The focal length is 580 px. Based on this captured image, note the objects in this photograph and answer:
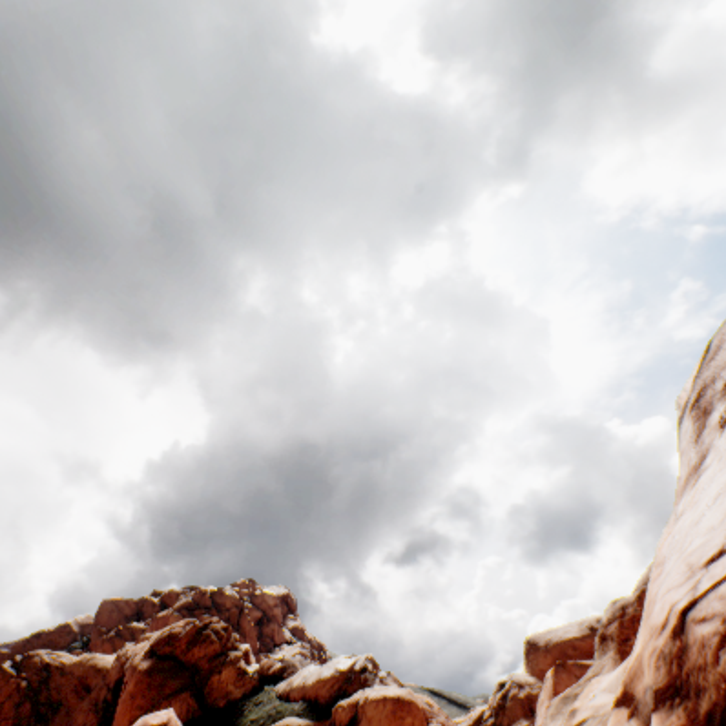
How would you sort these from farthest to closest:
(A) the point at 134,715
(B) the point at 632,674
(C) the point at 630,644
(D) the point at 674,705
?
(A) the point at 134,715
(C) the point at 630,644
(B) the point at 632,674
(D) the point at 674,705

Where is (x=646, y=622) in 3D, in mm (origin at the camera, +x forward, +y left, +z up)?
(9153, -4114, -3859)

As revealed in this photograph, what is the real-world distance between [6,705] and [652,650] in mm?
70969

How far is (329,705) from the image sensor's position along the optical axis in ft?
136

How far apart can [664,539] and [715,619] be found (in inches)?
164

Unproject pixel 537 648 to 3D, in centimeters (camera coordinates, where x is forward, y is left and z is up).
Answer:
(7789, -2164, -3672)

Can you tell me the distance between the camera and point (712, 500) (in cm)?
978

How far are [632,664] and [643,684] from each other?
0.42m

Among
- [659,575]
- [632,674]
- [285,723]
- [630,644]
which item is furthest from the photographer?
[285,723]

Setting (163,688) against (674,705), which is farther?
(163,688)

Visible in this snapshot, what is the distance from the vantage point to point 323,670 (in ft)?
145

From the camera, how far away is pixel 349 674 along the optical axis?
43.2m

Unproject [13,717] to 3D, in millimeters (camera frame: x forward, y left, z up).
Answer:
(55556, 35428, -35674)

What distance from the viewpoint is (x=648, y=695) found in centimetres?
813

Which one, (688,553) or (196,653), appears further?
(196,653)

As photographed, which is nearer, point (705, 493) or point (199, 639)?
point (705, 493)

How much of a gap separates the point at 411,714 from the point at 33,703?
44975 mm

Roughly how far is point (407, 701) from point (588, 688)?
29.9 metres

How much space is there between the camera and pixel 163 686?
50104mm

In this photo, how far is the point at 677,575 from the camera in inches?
345

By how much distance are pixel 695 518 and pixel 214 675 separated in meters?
50.4

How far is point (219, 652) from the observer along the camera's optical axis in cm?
5201

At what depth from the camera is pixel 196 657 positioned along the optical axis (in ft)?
170
